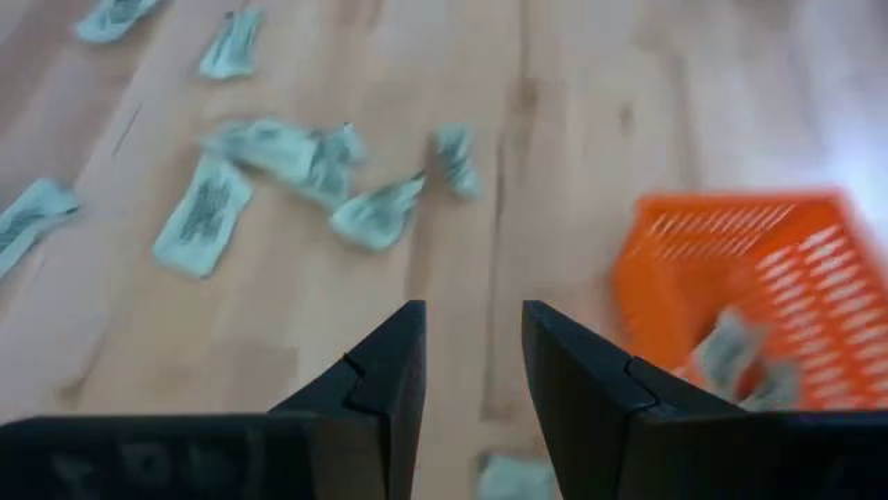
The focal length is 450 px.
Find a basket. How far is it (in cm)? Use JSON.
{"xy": [766, 254], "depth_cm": 24.7}
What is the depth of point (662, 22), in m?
0.341
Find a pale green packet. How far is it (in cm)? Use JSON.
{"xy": [199, 228], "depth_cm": 22.3}
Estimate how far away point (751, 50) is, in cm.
34.0
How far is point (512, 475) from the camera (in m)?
0.196
